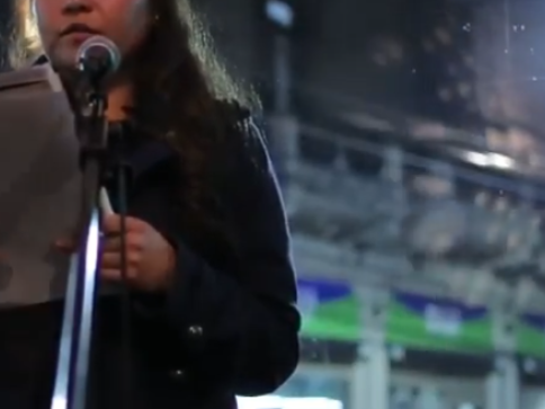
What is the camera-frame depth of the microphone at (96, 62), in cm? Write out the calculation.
Edges: (79, 71), (115, 44)
Actual size across the view ~ 5.5 cm
Apparent size = sqrt((115 - 79)**2 + (71 - 44)**2) = 45 px
Focal length ~ 2820 px
Distance from the camera = focal length * actual size / apparent size = 2820 * 5.5 / 45 = 344.7 cm
